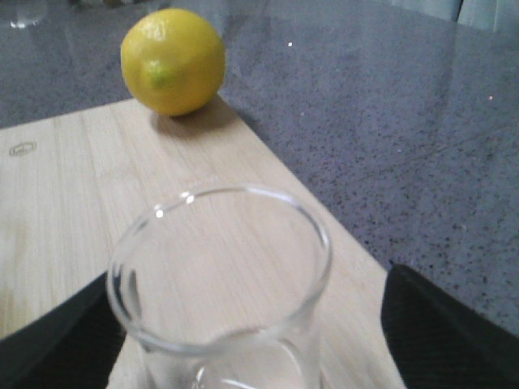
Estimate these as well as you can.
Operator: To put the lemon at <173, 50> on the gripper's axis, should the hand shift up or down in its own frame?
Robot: up
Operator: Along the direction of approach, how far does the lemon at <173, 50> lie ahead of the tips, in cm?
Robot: 14.1
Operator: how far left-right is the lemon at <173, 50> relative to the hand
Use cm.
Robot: 4.9 to the left
